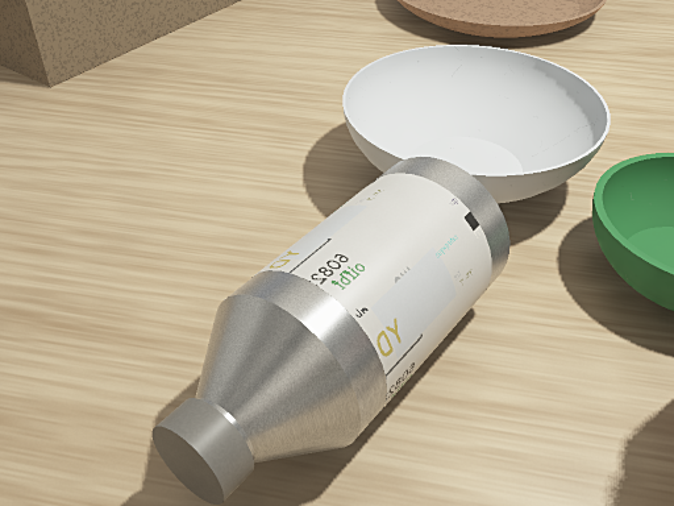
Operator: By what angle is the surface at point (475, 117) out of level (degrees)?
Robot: 35
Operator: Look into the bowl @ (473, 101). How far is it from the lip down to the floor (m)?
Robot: 0.04
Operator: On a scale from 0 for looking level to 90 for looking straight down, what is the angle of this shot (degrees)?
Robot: 41
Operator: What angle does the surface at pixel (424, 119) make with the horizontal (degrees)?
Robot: 35
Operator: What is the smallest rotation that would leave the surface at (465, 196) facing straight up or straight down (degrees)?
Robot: 28
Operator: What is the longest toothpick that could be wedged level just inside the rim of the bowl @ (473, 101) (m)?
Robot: 0.13
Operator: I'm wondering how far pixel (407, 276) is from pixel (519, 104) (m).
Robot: 0.20
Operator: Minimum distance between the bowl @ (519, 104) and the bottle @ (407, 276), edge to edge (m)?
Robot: 0.02
